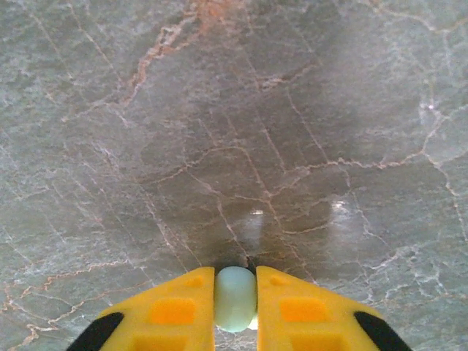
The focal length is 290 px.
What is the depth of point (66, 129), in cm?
7.8
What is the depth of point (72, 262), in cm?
10.2
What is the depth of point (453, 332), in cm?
9.6
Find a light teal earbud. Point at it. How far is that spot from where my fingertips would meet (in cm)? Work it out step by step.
Where the fingertips would meet: pixel (238, 280), depth ≈ 9.3 cm
Light teal earbud: pixel (235, 296), depth ≈ 8.4 cm
Forward = object depth − fingertip depth = 8.4 − 9.3 = -0.9 cm
Right of the fingertips ≈ -0.1 cm
Down from the fingertips ≈ 0.1 cm
Distance = √(forward² + right² + down²) = √((-0.9)² + (-0.1)² + 0.1²) = 0.9 cm
